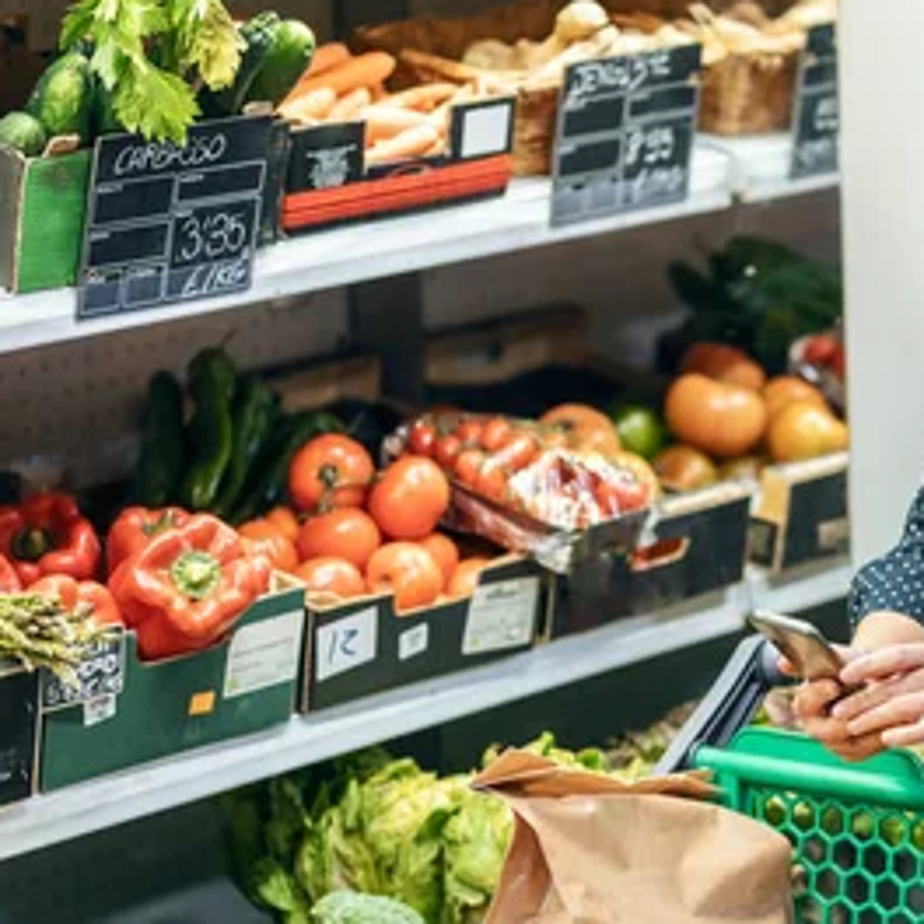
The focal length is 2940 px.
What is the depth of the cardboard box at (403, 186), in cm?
355.9
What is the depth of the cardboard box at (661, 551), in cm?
391.2
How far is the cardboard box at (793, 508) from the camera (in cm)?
408.6
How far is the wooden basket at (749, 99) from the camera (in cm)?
402.3
